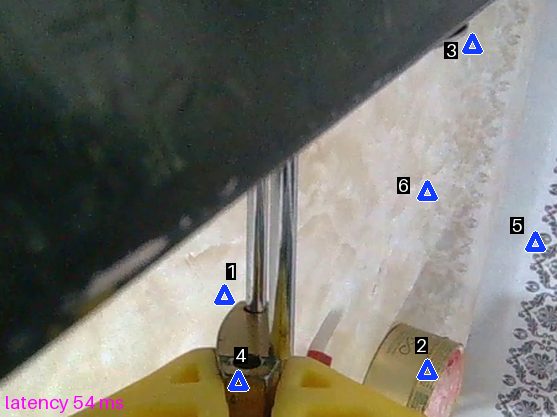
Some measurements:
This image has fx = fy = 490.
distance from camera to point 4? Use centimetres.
7.8 cm
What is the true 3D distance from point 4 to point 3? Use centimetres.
34.1 cm
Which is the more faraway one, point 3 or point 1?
point 3
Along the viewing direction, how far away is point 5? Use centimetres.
60.7 cm
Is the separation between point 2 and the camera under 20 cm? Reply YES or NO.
NO
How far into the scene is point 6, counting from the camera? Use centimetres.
33.9 cm
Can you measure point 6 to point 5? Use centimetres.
34.4 cm
